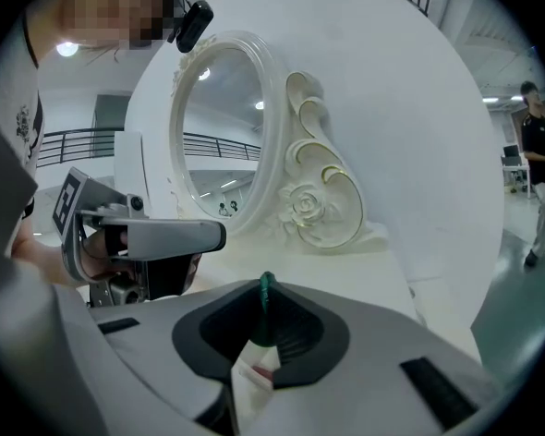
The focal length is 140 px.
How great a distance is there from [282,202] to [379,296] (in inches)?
8.90

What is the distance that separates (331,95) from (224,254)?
0.417m

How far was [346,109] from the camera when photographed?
174 millimetres

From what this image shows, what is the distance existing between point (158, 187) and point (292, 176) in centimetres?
89.2

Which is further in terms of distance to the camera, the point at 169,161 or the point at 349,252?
the point at 169,161

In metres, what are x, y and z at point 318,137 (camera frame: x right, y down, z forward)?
(0.069, -0.119, 0.183)

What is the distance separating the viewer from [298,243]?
0.246 metres

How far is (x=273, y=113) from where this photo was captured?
7.66 inches

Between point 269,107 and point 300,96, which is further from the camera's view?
point 269,107

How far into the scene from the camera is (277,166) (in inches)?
8.68

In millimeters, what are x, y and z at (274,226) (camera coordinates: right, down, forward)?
(4, 17, 267)

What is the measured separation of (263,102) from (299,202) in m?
0.187

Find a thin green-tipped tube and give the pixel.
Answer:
(264,311)

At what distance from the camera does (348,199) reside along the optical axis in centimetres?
17.9

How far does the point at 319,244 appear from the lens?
0.724ft

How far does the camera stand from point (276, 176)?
229 mm

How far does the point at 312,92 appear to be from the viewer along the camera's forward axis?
17.5cm

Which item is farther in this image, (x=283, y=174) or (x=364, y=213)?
(x=283, y=174)
